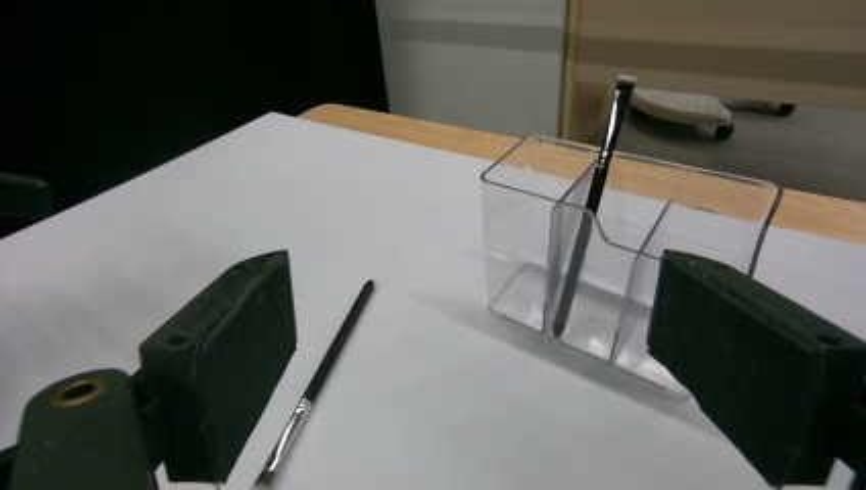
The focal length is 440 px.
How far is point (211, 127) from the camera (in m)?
1.19
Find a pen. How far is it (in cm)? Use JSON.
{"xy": [307, 399], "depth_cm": 25.2}
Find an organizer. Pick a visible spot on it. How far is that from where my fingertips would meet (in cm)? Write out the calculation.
Where the fingertips would meet: at (466, 278), depth ≈ 11.2 cm
Organizer: at (683, 209), depth ≈ 23.2 cm
Forward = object depth - fingertip depth = 23.2 - 11.2 = 12.0 cm
Right of the fingertips ≈ 12.4 cm
Down from the fingertips ≈ -2.7 cm
Distance = sqrt(forward^2 + right^2 + down^2) = sqrt(12.0^2 + 12.4^2 + (-2.7)^2) = 17.5 cm
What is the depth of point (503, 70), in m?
1.48
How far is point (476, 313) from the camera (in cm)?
29.4
